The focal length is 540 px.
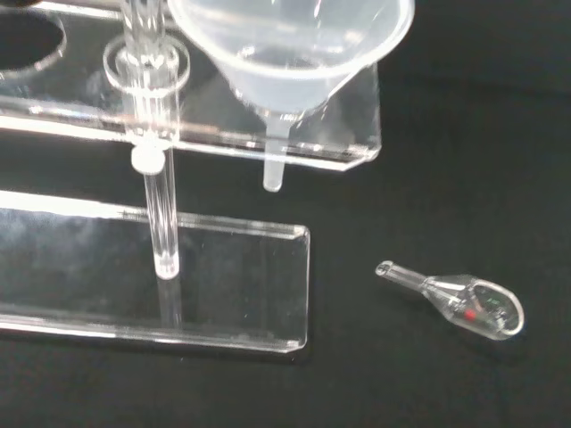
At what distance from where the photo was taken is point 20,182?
0.41 metres

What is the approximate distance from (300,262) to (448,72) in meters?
0.28

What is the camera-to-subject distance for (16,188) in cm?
40.5

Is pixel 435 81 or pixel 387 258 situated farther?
pixel 435 81

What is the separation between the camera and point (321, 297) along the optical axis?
15.37 inches

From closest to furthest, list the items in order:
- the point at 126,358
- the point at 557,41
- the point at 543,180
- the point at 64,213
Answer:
1. the point at 126,358
2. the point at 64,213
3. the point at 543,180
4. the point at 557,41

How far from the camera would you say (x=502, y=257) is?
433mm

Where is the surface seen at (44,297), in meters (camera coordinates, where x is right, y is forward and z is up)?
(-0.160, 0.361, -0.054)

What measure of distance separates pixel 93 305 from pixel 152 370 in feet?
0.20

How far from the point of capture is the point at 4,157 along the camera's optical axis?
419 millimetres

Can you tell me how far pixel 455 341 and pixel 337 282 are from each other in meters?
0.09

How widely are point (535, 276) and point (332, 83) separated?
30.6 centimetres

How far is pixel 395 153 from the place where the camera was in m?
0.48

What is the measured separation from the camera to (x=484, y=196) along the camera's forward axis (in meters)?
0.47

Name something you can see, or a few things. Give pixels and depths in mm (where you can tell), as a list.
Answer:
- stand [223, 134]: 215 mm
- small glass scoop [459, 301]
- funnel [299, 50]: 242 mm

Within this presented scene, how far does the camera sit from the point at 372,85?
24.0 cm

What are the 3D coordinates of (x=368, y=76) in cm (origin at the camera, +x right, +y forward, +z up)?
(3.6, 24.4, 6.2)

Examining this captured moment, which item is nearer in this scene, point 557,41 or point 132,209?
point 132,209
